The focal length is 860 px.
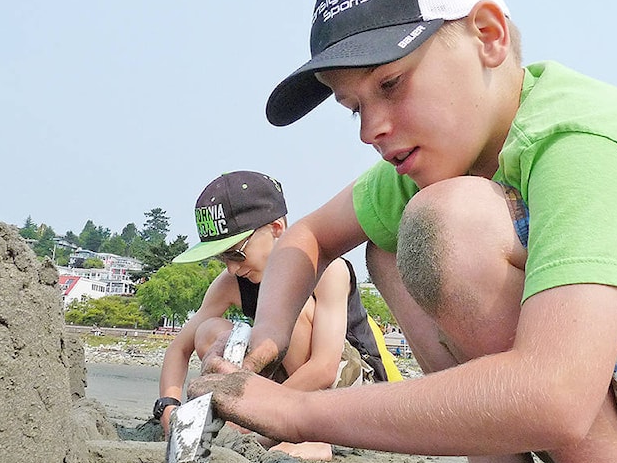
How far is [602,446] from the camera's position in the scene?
1769 mm

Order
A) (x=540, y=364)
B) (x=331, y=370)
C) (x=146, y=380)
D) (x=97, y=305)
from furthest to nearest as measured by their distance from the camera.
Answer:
(x=97, y=305)
(x=146, y=380)
(x=331, y=370)
(x=540, y=364)

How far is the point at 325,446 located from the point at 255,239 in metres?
1.11

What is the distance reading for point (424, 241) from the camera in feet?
6.10

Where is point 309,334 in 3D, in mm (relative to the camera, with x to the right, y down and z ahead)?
(5, 496, 4130)

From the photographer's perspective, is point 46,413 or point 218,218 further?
point 218,218

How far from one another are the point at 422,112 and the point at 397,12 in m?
0.23

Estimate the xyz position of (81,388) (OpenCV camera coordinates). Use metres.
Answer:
(-1.06, 0.74, 4.07)

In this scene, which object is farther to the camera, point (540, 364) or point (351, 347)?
point (351, 347)

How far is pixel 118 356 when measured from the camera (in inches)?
1113

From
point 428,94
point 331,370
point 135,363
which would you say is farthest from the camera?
point 135,363

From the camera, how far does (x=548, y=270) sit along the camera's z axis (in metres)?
1.55

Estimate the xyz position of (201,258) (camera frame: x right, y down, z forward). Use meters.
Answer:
(-0.49, 0.13, 4.00)

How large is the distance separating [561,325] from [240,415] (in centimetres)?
69

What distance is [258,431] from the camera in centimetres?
181

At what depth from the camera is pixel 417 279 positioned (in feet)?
6.20

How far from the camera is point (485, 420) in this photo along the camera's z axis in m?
1.53

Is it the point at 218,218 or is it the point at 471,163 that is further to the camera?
the point at 218,218

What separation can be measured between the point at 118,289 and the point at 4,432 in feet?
263

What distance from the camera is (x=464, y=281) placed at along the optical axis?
5.94 ft

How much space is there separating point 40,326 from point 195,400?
455 mm

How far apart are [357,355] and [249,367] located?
7.68 ft

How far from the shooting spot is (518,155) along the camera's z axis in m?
1.81
